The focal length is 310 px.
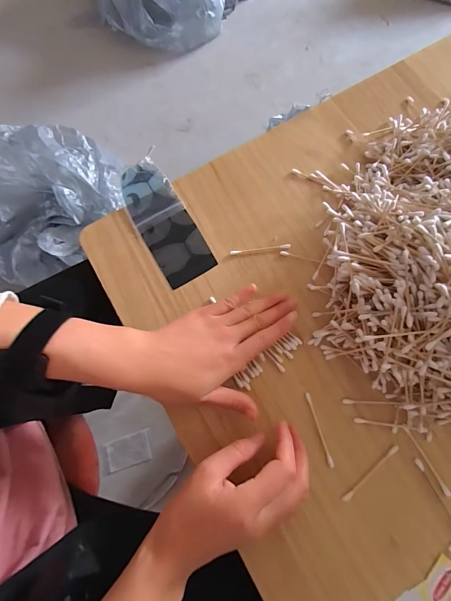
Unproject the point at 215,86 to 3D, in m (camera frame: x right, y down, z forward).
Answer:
(-0.030, -0.763, 1.034)

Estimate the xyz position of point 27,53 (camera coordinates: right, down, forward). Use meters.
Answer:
(-0.752, -0.969, 1.228)

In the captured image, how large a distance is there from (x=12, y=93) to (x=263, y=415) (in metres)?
1.474

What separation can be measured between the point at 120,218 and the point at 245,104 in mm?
870

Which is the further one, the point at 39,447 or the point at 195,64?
the point at 195,64

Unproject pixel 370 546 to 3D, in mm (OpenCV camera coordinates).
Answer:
(139, 224, 308)

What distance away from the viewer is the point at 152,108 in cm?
104.6

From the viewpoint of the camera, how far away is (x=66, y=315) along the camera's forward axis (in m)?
0.303

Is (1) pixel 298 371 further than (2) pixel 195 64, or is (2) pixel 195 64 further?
(2) pixel 195 64

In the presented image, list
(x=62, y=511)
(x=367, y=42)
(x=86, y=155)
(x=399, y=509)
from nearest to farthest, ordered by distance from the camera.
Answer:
(x=399, y=509), (x=62, y=511), (x=86, y=155), (x=367, y=42)

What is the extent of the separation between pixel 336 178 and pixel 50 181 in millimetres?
659

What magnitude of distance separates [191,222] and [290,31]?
120.2 centimetres

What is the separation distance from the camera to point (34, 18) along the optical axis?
1200 mm

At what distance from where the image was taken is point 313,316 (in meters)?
0.347

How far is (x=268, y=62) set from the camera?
39.98 inches

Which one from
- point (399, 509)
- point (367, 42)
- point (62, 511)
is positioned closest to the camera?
point (399, 509)

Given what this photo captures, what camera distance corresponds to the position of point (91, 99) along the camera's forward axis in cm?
110.6

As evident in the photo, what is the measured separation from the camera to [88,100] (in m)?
1.111

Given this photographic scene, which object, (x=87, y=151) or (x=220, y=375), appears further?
(x=87, y=151)

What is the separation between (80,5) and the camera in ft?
3.622

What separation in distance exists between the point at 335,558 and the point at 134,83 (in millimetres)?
1350

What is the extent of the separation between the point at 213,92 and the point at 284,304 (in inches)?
39.80

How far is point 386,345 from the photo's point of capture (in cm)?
28.6
